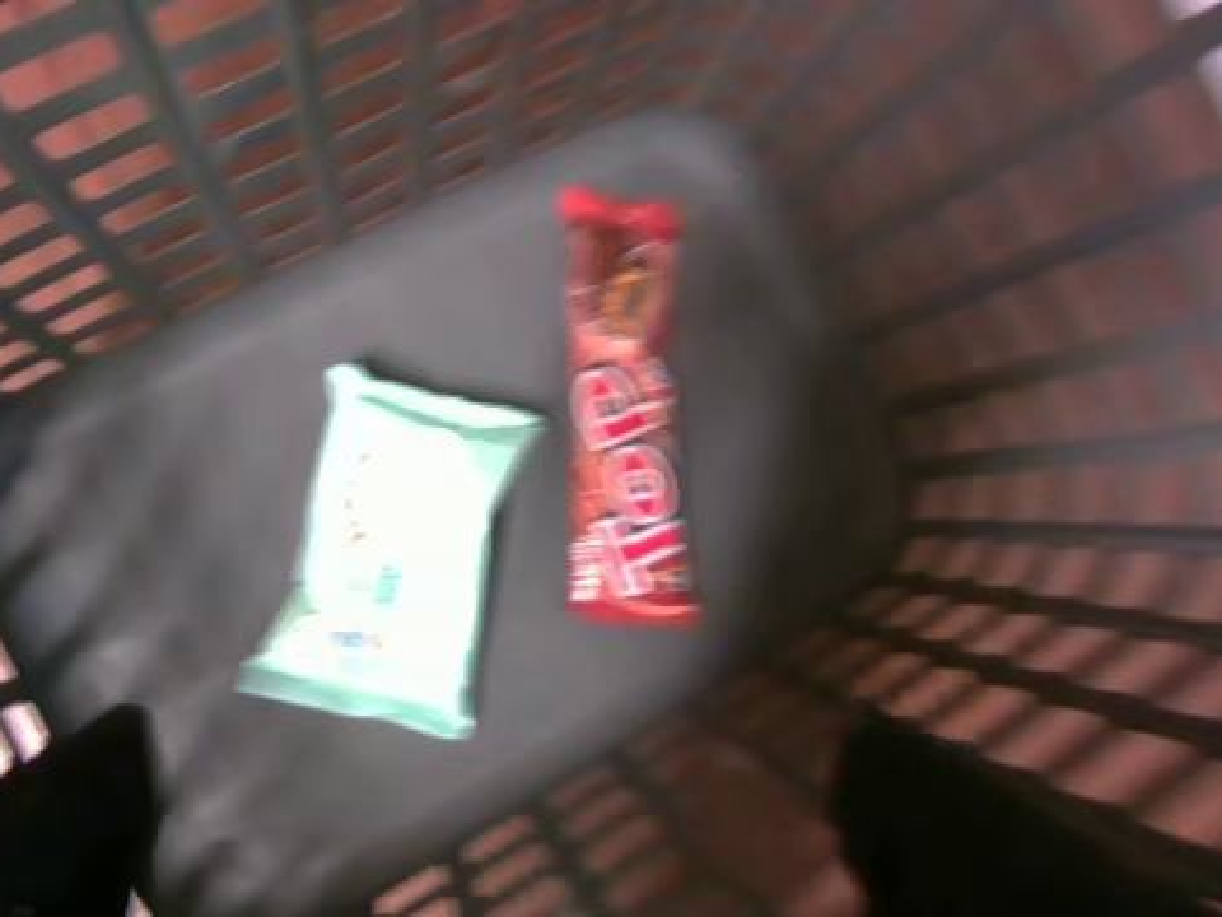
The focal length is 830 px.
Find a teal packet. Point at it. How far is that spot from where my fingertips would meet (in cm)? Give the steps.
Where the fingertips would meet: at (481, 751), depth ≈ 9.5 cm
Teal packet: at (367, 650), depth ≈ 32.5 cm
Forward = object depth − fingertip depth = 32.5 − 9.5 = 23.0 cm
Right of the fingertips ≈ -4.7 cm
Down from the fingertips ≈ 4.2 cm
Straight-line distance = √(forward² + right² + down²) = √(23.0² + (-4.7)² + 4.2²) = 23.8 cm
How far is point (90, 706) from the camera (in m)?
0.311
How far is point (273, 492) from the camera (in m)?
0.329
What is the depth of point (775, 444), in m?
0.356
